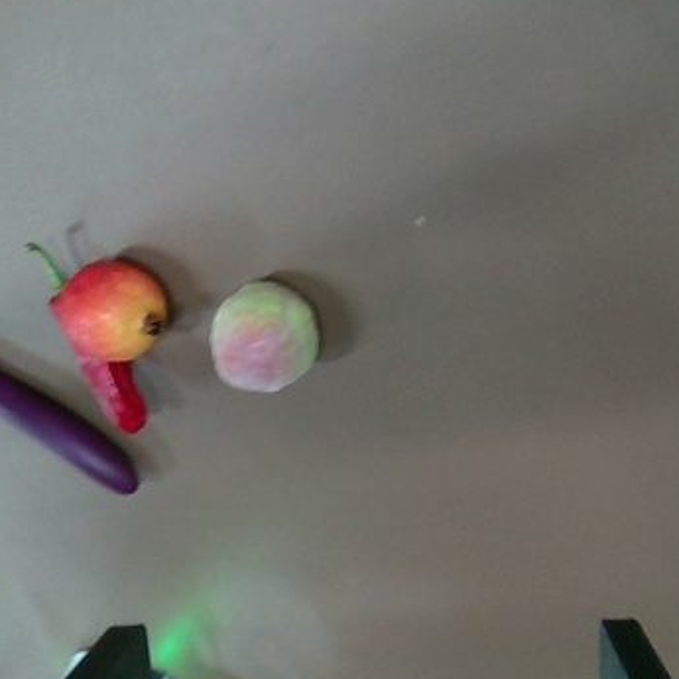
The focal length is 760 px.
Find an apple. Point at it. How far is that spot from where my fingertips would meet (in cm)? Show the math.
Where the fingertips would meet: at (375, 632), depth ≈ 16.4 cm
Apple: at (109, 308), depth ≈ 55.8 cm
Forward = object depth − fingertip depth = 55.8 − 16.4 = 39.4 cm
Right of the fingertips ≈ -22.2 cm
Down from the fingertips ≈ -9.5 cm
Total distance = √(forward² + right² + down²) = √(39.4² + (-22.2)² + (-9.5)²) = 46.2 cm
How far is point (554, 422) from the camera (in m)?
0.54
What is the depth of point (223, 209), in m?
0.54
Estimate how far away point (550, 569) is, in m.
0.63
